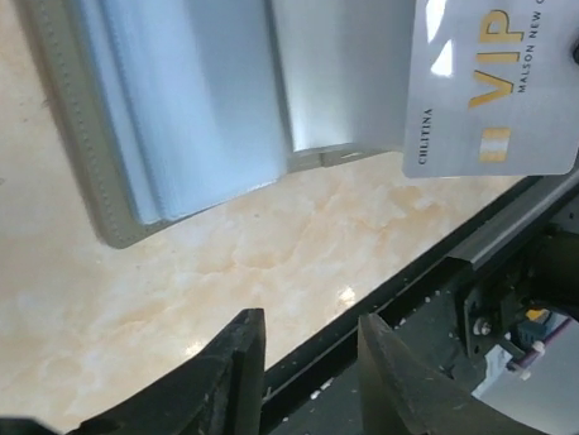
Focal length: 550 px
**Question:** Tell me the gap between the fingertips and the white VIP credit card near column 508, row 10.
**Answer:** roughly 100 mm

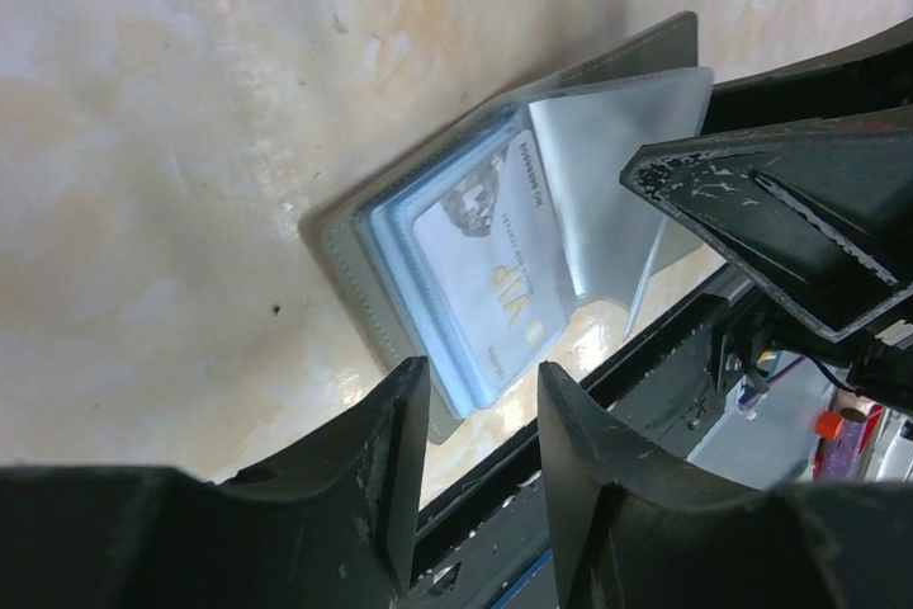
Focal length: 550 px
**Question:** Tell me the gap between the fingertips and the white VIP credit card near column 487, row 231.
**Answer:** roughly 55 mm

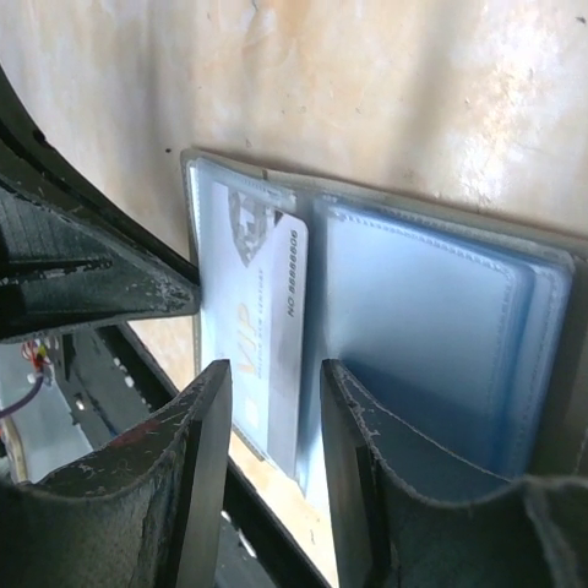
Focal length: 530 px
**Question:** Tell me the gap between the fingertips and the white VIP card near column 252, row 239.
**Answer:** roughly 41 mm

